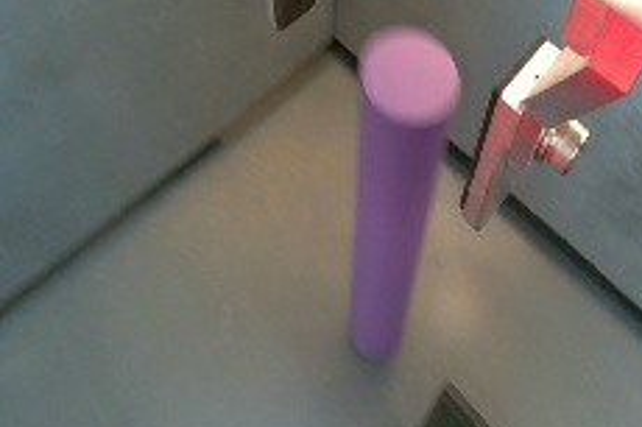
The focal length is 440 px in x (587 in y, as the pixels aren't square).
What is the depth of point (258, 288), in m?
0.270
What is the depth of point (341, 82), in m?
0.359
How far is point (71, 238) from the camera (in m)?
0.270
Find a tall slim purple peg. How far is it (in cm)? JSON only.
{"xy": [411, 79], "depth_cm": 14.3}
